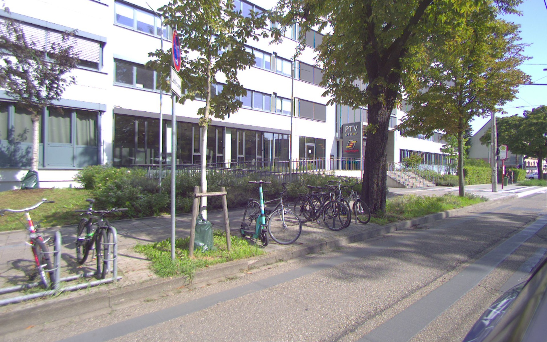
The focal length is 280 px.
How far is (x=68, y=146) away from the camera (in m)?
12.4

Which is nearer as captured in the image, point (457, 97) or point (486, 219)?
point (486, 219)

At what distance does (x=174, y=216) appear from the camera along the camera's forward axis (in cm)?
849

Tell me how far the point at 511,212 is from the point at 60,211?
1485 cm

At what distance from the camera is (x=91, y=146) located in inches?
509

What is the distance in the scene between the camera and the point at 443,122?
49.6ft

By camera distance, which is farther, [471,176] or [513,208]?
[471,176]

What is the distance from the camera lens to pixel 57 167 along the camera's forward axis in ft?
39.4

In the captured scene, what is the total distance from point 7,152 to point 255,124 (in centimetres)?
1344

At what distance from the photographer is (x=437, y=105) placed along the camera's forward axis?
14.7 metres

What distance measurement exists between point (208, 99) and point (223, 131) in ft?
46.5

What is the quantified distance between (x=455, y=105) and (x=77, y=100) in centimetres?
1856

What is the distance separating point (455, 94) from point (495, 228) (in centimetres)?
912

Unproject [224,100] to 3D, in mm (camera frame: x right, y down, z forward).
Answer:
(-969, -1397, 6084)

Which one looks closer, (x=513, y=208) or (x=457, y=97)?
(x=513, y=208)

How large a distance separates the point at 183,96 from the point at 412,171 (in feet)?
88.1

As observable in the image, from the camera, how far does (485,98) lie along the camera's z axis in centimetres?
1405

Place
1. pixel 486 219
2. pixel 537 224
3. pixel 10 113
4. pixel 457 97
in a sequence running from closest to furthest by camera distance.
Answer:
pixel 537 224 < pixel 486 219 < pixel 10 113 < pixel 457 97

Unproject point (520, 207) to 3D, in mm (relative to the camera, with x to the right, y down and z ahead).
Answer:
(10556, 1607, 11886)

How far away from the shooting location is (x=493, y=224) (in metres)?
8.13

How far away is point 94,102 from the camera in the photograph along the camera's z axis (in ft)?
42.1

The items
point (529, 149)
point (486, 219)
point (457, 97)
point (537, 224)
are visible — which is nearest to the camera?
point (537, 224)

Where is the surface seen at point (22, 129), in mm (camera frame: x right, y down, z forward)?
(-10098, -1496, 11569)
